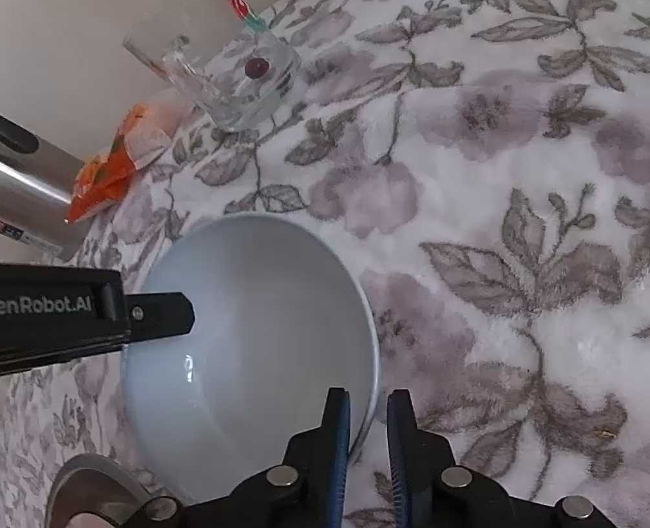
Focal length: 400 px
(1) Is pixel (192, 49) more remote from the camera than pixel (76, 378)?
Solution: Nope
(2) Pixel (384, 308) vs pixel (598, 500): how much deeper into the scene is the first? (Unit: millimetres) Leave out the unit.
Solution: 75
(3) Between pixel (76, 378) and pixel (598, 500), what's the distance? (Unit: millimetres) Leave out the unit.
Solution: 409
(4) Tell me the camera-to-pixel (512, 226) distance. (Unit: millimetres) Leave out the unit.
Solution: 146
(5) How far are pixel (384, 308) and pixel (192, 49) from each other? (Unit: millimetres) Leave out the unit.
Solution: 195
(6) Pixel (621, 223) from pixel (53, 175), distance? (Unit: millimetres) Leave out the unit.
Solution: 511
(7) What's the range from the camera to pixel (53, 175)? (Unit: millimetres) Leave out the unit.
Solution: 378
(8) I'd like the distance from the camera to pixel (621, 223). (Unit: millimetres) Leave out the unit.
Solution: 120
